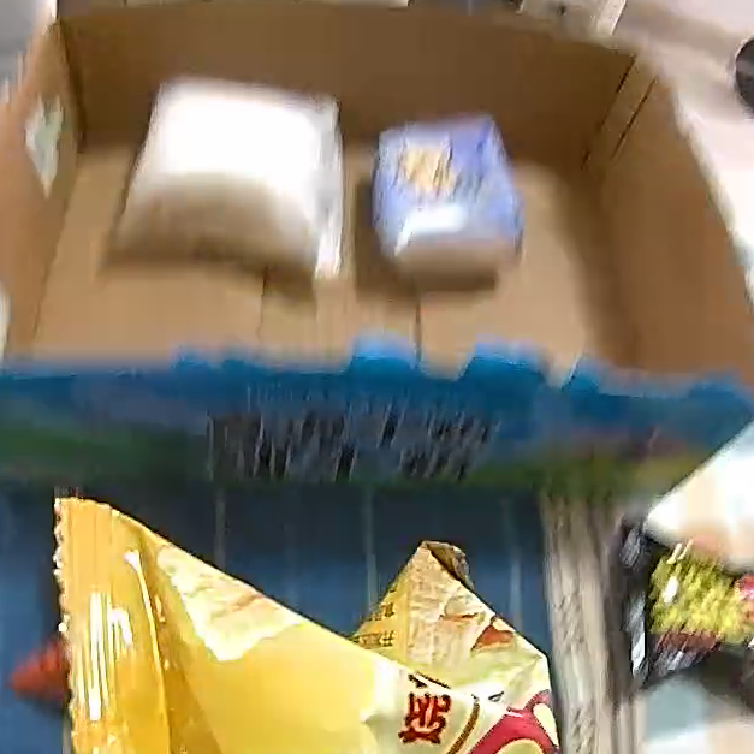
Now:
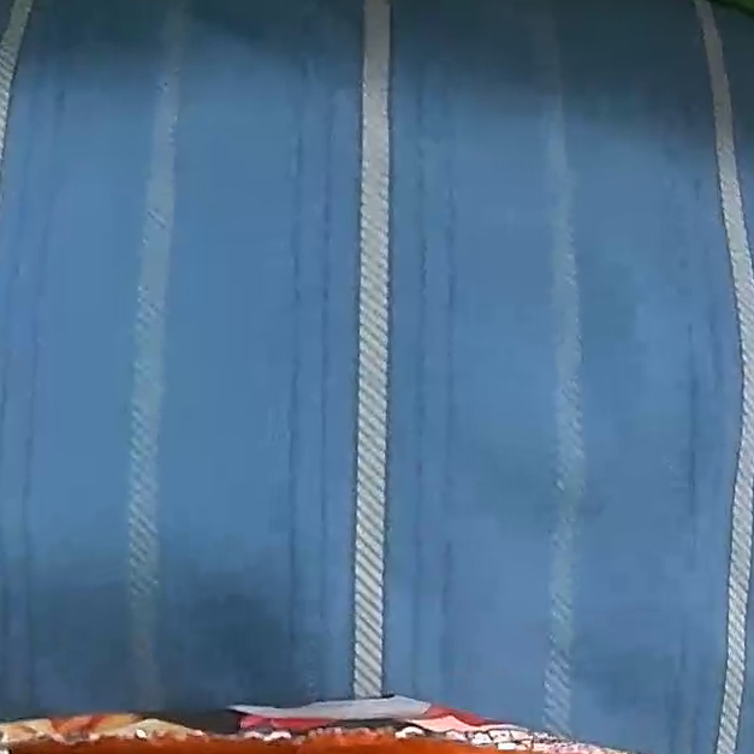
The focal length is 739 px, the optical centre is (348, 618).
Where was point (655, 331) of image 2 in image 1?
hidden
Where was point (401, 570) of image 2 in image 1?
out of view
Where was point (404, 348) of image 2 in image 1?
hidden
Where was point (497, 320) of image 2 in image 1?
hidden
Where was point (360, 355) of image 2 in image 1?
hidden
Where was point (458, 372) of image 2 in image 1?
hidden
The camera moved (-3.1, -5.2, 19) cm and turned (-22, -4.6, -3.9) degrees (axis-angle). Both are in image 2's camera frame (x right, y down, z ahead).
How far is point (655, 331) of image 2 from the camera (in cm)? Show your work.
Same point in image 1: hidden, so can't triangulate
Depth by eye ≈ 10.3 cm
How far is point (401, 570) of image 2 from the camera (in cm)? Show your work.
Same point in image 1: out of view, so can't triangulate
Depth by eye ≈ 10.7 cm
